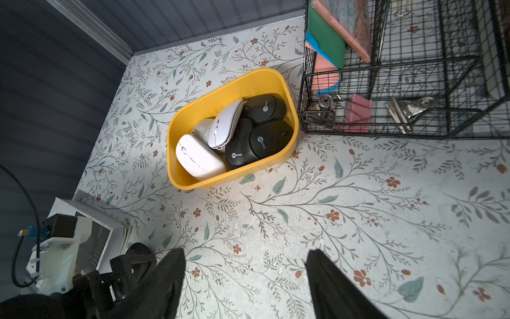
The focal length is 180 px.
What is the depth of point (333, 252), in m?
0.253
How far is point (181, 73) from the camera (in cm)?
51.9
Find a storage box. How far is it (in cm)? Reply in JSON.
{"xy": [263, 81], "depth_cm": 33.4}
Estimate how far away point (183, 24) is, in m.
0.525
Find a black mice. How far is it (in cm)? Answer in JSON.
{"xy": [264, 108], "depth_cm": 32.9}
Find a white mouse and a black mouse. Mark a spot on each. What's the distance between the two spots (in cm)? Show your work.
White mouse: at (224, 124), depth ≈ 30.9 cm
Black mouse: at (236, 161), depth ≈ 31.7 cm
Offset in the image plane ≈ 6.3 cm
Depth offset = 31.7 - 30.9 = 0.8 cm
Straight-line distance = √(offset in the image plane² + depth offset²) = √(6.3² + 0.8²) = 6.4 cm
